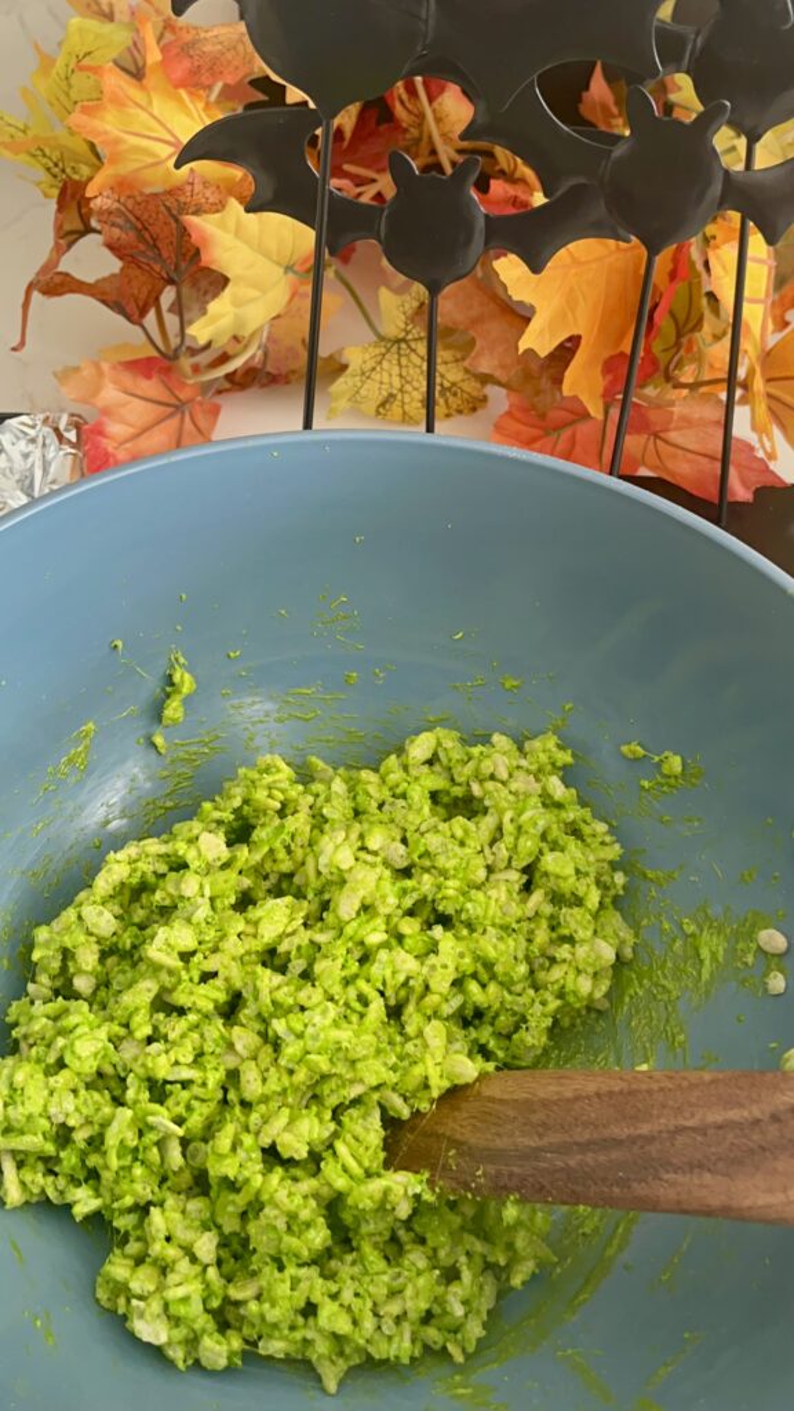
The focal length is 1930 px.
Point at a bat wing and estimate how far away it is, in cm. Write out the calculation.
Location: (281, 170)
Edges: (211, 123), (377, 239)
Size in pixels = √((377 − 211)² + (239 − 123)²) = 203 px
Physical size ≈ 6.0 cm
Distance from the camera = focal length × physical size ÷ size in pixels = 1930 × 6.0 ÷ 203 = 57.0 cm
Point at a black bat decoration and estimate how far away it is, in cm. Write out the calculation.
Location: (410, 218)
Edges: (185, 150), (618, 239)
Size in pixels = √((618 − 185)² + (239 − 150)²) = 442 px
Physical size ≈ 13.1 cm
Distance from the camera = focal length × physical size ÷ size in pixels = 1930 × 13.1 ÷ 442 = 57.2 cm
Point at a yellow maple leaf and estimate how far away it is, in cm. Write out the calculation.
Location: (750, 314)
Edges: (731, 217), (771, 459)
Size in pixels = √((771 − 731)² + (459 − 217)²) = 245 px
Physical size ≈ 8.3 cm
Distance from the camera = focal length × physical size ÷ size in pixels = 1930 × 8.3 ÷ 245 = 65.4 cm
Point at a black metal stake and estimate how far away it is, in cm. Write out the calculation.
Location: (734, 350)
Edges: (723, 528), (750, 141)
Size in pixels = √((750 − 723)² + (528 − 141)²) = 388 px
Physical size ≈ 11.7 cm
Distance from the camera = focal length × physical size ÷ size in pixels = 1930 × 11.7 ÷ 388 = 58.2 cm
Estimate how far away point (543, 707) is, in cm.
60.6
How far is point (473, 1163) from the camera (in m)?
0.521
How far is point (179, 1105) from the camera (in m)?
0.534
